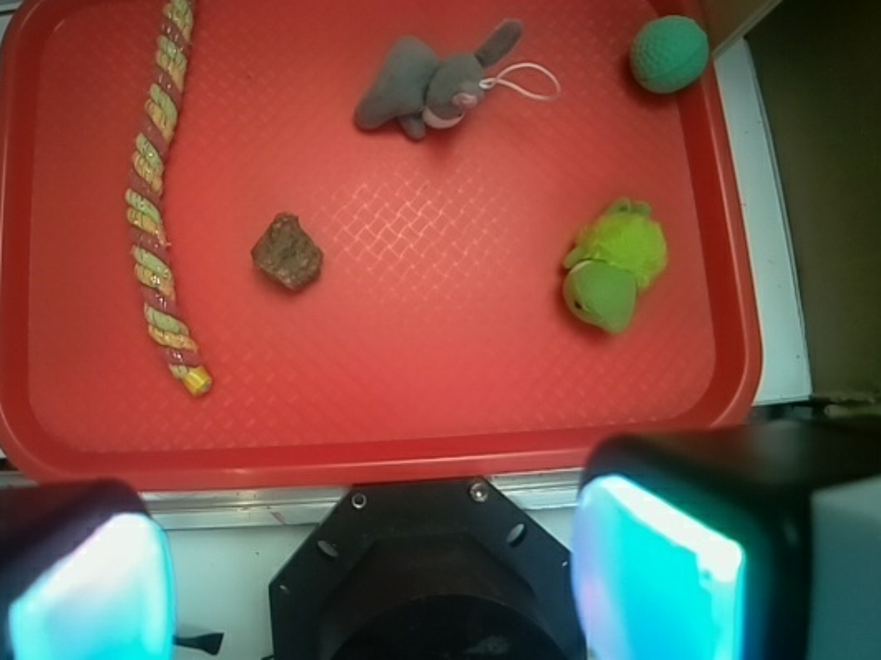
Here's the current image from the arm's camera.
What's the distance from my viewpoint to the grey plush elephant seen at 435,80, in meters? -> Depth: 0.271 meters.
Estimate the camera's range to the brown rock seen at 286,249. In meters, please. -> Depth: 0.268 meters.
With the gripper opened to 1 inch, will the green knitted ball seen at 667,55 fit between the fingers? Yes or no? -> no
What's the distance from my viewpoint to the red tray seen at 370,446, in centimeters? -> Maybe 27.6 centimeters.
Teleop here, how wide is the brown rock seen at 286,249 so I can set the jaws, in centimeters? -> I'd put it at 3.4 centimeters.
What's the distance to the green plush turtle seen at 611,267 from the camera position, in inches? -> Estimated at 10.3 inches.
